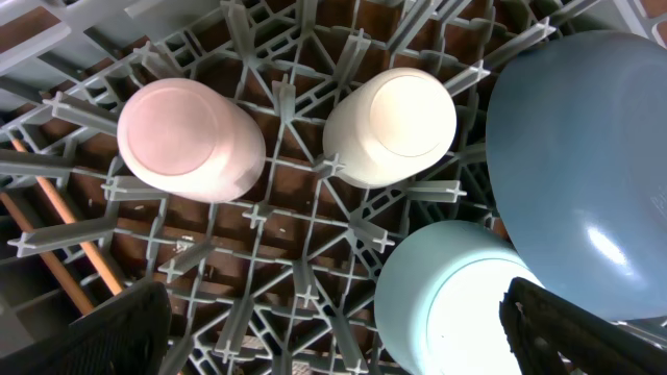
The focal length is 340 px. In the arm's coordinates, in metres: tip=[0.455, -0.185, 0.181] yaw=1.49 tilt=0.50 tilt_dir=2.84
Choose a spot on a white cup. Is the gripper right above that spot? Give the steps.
White cup: pixel (390, 128)
Where the gripper would land: (305, 244)
Error right in the picture ≈ 0.040 m
Error up in the picture ≈ 0.069 m
Picture right, in the arm's axes = (cos(yaw), sin(yaw)) = (cos(1.49), sin(1.49)) = (0.081, 0.997)
Picture up, in the arm's axes = (-sin(yaw), cos(yaw)) = (-0.997, 0.081)
Move = error right × picture right + error up × picture up = 0.040 × (0.081, 0.997) + 0.069 × (-0.997, 0.081) = (-0.066, 0.045) m
Goal = tip + move = (0.455, -0.185) + (-0.066, 0.045) = (0.389, -0.140) m
Distance to move = √((-0.066)² + 0.045²) = 0.080 m
Lined up (within 0.02 m)? 0.080 ≥ 0.02, so no
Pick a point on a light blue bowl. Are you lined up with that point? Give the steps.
Light blue bowl: pixel (577, 119)
Where the gripper would land: (305, 244)
Error right in the picture ≈ 0.145 m
Error up in the picture ≈ 0.077 m
Picture right, in the arm's axes = (cos(yaw), sin(yaw)) = (cos(1.49), sin(1.49)) = (0.081, 0.997)
Picture up, in the arm's axes = (-sin(yaw), cos(yaw)) = (-0.997, 0.081)
Move = error right × picture right + error up × picture up = 0.145 × (0.081, 0.997) + 0.077 × (-0.997, 0.081) = (-0.065, 0.151) m
Goal = tip + move = (0.455, -0.185) + (-0.065, 0.151) = (0.390, -0.034) m
Distance to move = √((-0.065)² + 0.151²) = 0.164 m
Lined up (within 0.02 m)? 0.164 ≥ 0.02, so no
